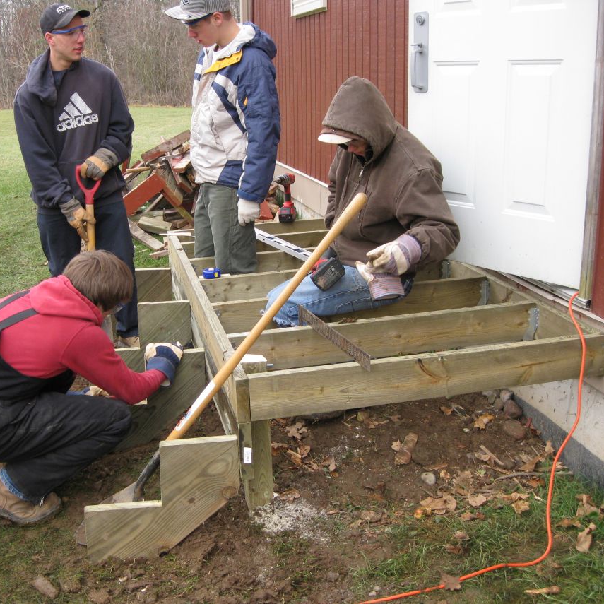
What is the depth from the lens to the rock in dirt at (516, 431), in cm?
399.6
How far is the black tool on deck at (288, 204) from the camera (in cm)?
586.7
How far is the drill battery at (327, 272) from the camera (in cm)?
397.3
